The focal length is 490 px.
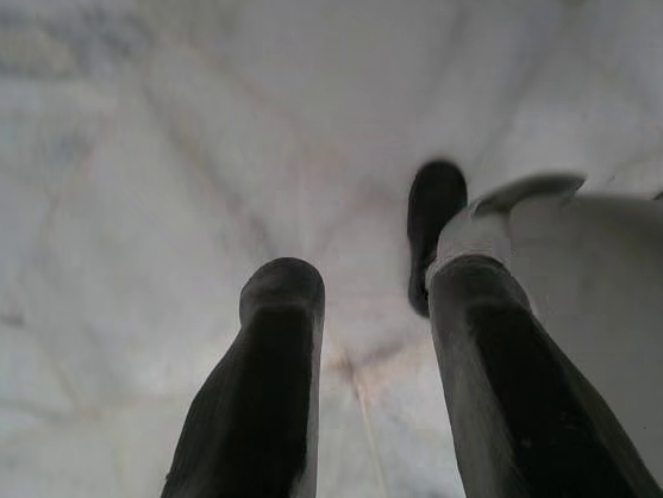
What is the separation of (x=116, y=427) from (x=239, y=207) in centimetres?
34.5

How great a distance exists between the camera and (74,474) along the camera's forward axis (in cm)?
66.7

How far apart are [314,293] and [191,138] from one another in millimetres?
533

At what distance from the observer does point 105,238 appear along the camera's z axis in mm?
609

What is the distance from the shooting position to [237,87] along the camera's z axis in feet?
1.85

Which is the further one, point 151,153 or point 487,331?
point 151,153

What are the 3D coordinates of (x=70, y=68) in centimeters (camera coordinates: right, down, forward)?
(-30.6, -21.2, 57.5)

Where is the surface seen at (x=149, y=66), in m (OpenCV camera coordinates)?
(-0.211, -0.212, 0.567)

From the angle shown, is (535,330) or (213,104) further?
(213,104)

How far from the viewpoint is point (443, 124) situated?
55.0cm

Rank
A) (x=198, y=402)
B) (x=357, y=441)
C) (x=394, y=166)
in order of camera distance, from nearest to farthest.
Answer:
(x=198, y=402), (x=394, y=166), (x=357, y=441)

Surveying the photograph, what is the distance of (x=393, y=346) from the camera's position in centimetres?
59.5

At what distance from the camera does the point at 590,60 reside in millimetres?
528

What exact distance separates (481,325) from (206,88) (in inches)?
21.91

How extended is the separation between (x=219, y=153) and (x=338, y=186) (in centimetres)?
14.7

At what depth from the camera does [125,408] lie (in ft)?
2.11

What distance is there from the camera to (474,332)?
73mm

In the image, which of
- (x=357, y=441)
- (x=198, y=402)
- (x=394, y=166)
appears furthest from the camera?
(x=357, y=441)

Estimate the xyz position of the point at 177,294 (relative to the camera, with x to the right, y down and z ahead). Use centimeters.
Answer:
(-19.3, 5.8, 61.2)

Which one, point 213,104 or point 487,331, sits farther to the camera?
point 213,104

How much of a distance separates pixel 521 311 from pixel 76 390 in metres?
0.70

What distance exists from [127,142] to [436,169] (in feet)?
1.21

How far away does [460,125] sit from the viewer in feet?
1.80
